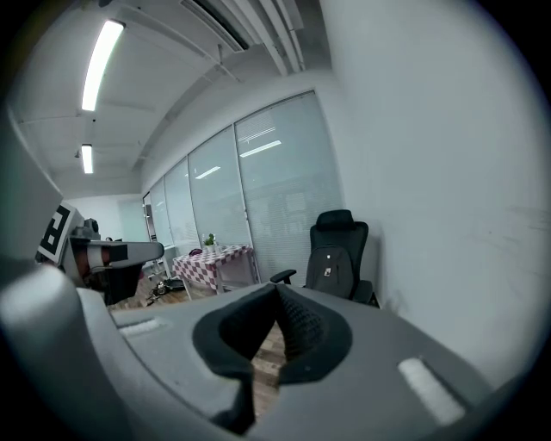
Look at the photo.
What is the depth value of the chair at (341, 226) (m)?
About 1.06 m
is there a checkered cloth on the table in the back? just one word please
yes
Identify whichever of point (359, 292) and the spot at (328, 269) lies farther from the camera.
The spot at (328, 269)
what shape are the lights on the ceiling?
they're long, narrow strips.
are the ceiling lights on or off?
the ceiling lights are on.
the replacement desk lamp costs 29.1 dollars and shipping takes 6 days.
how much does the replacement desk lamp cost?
29.1 dollars
